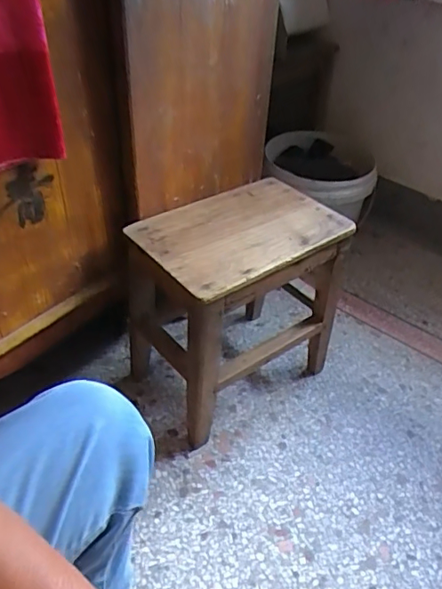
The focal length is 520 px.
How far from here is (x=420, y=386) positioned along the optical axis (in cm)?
106.1

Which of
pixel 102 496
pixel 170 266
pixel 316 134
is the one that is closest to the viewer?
pixel 102 496

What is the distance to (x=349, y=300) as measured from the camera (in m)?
1.263

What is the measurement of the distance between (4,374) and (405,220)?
1.095 metres

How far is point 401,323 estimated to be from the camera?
1220 millimetres

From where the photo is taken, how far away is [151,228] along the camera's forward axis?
831 mm

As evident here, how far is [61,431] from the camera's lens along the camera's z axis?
1.432ft

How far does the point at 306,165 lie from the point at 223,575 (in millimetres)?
929

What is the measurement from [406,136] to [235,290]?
87.2 centimetres

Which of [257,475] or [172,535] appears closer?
[172,535]

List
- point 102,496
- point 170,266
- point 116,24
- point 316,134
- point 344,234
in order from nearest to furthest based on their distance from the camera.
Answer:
point 102,496 → point 116,24 → point 170,266 → point 344,234 → point 316,134

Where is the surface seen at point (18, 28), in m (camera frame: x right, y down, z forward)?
(-0.212, -0.278, 0.559)

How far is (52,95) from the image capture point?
0.614 m

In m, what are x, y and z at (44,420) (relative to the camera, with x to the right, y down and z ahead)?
(-0.152, 0.108, 0.450)

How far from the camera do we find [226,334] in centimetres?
113.3

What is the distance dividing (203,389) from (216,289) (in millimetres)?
192

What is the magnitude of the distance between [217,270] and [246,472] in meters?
0.369

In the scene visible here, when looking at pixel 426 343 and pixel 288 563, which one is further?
pixel 426 343

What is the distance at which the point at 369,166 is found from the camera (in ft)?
3.982

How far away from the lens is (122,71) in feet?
2.203

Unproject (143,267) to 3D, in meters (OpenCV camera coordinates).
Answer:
(-0.119, -0.042, 0.811)

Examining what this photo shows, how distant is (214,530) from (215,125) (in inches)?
26.82

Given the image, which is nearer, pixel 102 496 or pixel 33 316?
pixel 102 496
